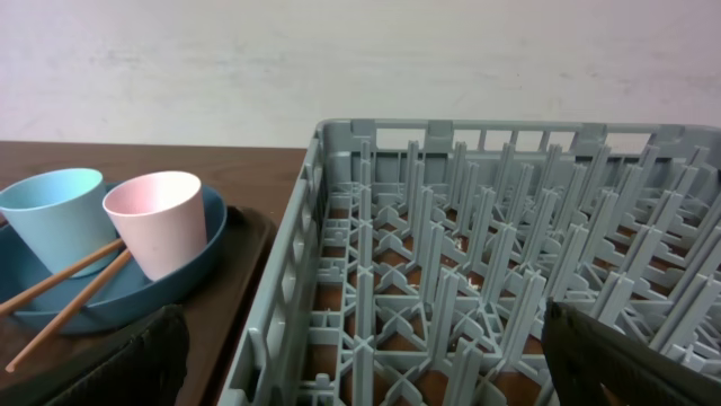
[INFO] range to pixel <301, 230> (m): 0.285
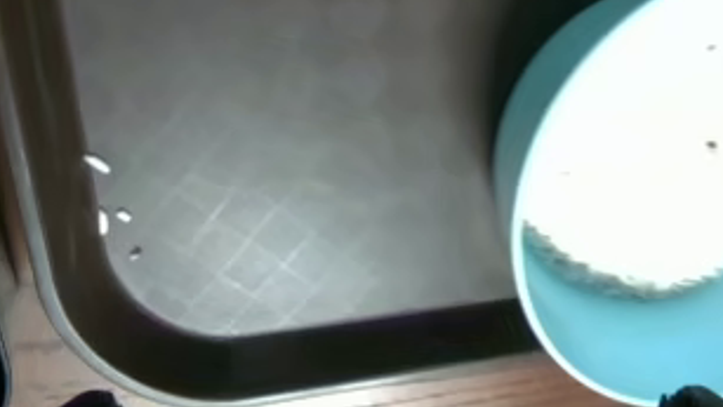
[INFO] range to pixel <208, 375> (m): 0.221
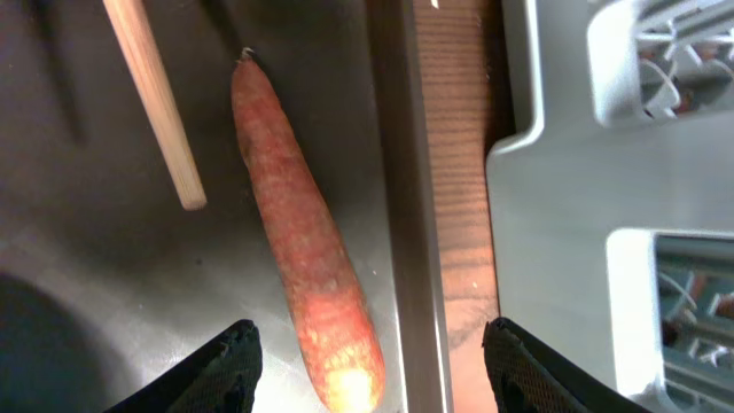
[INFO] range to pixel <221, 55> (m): 0.135
